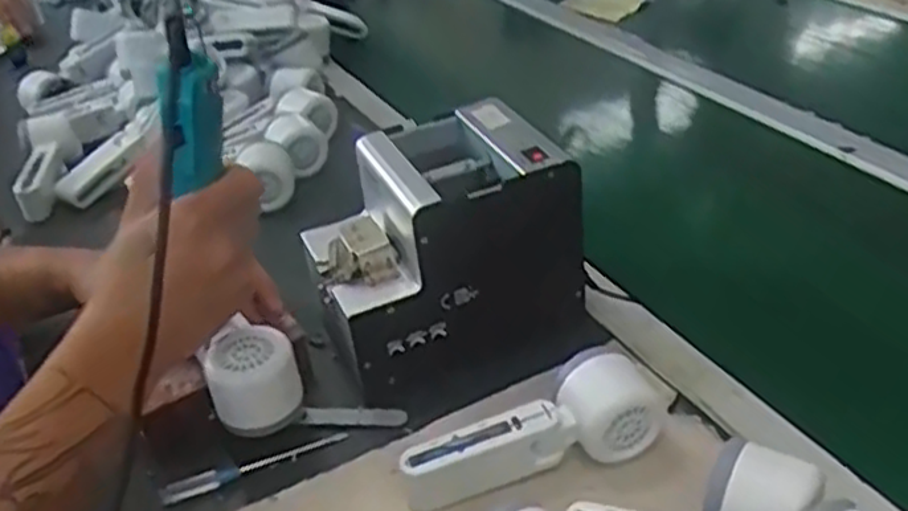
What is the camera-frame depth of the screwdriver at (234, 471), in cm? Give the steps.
Edges: (159, 498), (347, 432)
Physical size across the view ≈ 13.4 cm
Size in the image = sqrt((347 - 159)^2 + (498 - 432)^2) = 199 px
Focal length ≈ 910 px
Distance from the camera = focal length * physical size / size in the image = 910 * 13.4 / 199 = 61.3 cm
